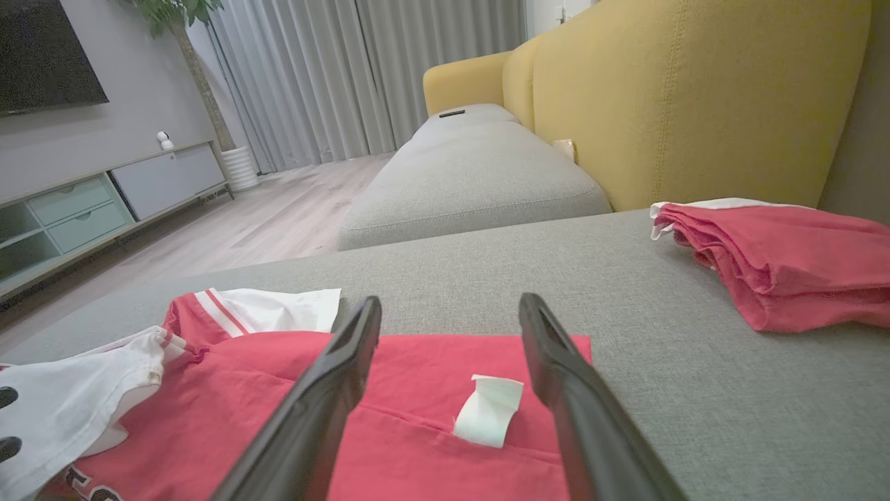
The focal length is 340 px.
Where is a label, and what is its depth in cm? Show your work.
Pixel: (490, 410)
Edges: (476, 443), (500, 378)
Apparent span = sqrt((500 - 476)**2 + (443 - 378)**2) = 69 px
Real span ~ 3.3 cm
Distance from the camera = focal length * real span / apparent span = 340 * 3.3 / 69 = 16.3 cm
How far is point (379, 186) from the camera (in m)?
0.822
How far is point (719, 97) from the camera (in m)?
0.468
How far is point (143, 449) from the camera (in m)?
0.184
